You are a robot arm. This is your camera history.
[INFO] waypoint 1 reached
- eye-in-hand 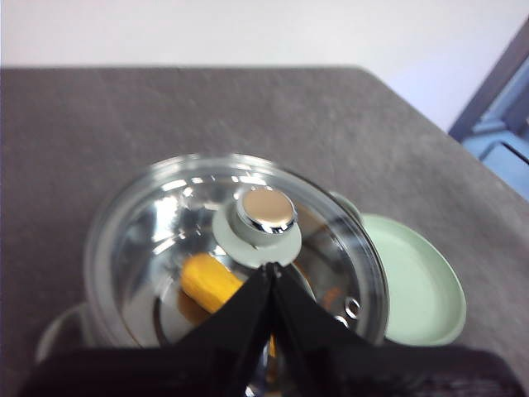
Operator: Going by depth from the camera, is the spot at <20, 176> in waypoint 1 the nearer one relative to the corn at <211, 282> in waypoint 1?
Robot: nope
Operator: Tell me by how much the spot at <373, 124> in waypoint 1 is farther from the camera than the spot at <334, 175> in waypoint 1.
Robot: It's 17.3 centimeters farther away.
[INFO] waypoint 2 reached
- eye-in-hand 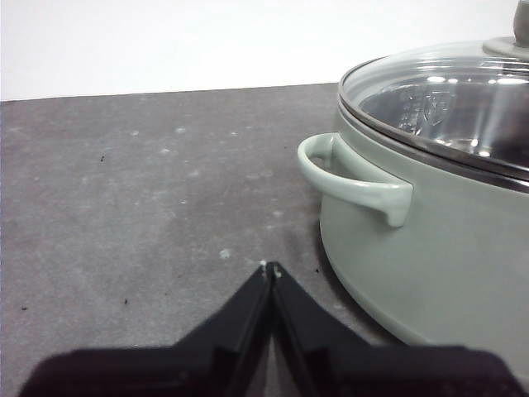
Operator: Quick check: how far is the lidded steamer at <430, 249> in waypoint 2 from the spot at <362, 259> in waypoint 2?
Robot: That's roughly 4.6 centimeters.
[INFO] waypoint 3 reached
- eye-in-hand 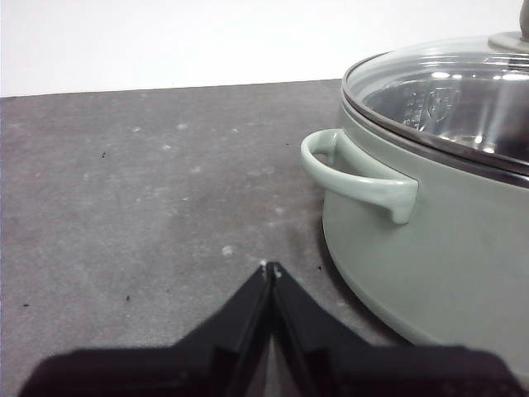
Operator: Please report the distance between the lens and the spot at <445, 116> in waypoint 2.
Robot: Looks like 31.5 centimeters.
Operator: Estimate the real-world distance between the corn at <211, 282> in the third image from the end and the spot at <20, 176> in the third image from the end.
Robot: Around 32.9 centimeters, point to point.
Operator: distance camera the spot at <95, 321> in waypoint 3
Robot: Close to 25.9 centimeters.
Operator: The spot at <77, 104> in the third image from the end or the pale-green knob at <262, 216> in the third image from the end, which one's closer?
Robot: The pale-green knob at <262, 216> in the third image from the end is closer to the camera.
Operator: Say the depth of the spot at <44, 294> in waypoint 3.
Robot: Looks like 28.1 centimeters.
